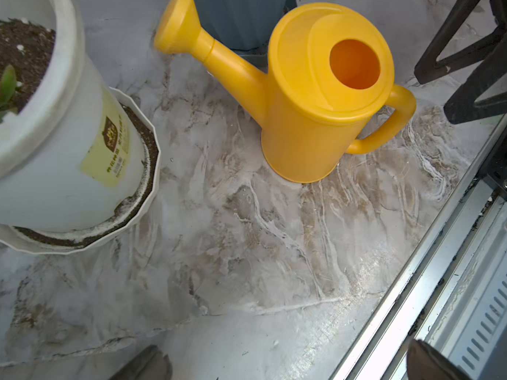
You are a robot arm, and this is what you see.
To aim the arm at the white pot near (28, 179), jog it 0.147 m left and 0.043 m up.
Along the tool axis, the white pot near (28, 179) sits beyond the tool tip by 0.072 m.
